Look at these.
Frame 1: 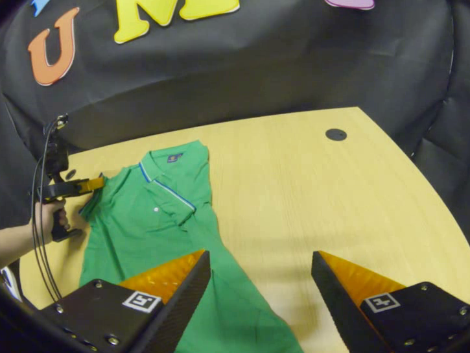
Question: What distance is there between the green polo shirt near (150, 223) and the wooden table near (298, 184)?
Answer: 28.5 cm

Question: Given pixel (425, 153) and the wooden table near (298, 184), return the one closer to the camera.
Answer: the wooden table near (298, 184)

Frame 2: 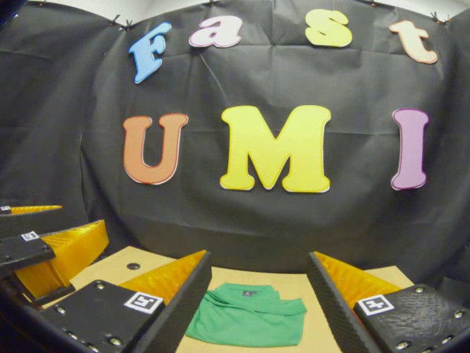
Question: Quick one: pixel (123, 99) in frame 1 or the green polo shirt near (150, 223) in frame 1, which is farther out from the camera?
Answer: pixel (123, 99) in frame 1

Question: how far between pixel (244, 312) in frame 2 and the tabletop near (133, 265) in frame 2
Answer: 44.3 cm

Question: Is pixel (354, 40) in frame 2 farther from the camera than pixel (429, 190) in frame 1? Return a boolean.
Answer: true

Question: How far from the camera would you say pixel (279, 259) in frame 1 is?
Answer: 27.0 cm

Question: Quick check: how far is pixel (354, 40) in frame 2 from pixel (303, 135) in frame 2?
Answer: 55.0 cm

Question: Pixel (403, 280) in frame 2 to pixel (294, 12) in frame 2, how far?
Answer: 129.4 cm

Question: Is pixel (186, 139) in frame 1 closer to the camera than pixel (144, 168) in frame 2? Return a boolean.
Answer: true

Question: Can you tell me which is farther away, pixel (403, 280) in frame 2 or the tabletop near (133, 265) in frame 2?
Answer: the tabletop near (133, 265) in frame 2

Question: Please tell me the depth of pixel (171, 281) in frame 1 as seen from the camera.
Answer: 10.3 cm

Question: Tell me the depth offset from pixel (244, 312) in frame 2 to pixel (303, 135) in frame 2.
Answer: 18.2 cm

